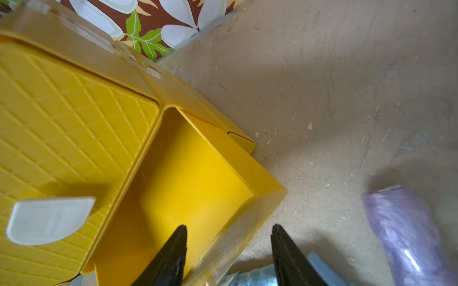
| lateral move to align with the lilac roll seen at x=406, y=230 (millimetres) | right: 128 |
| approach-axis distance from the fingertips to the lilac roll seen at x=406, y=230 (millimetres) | 16 |
